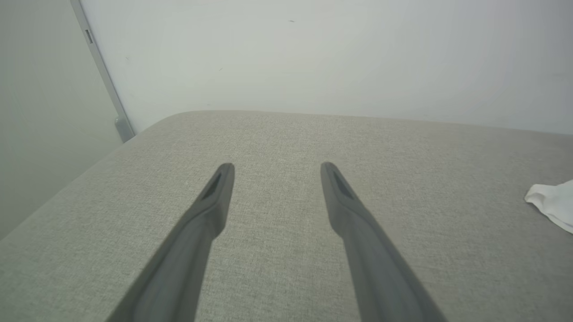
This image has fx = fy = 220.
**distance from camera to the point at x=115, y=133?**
roughly 30.5 in

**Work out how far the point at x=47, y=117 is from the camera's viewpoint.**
roughly 21.9 in

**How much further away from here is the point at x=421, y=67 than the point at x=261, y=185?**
roughly 10.8 in

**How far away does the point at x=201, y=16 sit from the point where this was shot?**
roughly 22.4 in

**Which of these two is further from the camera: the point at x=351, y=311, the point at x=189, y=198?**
the point at x=189, y=198

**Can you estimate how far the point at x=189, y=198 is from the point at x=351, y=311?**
roughly 7.8 in

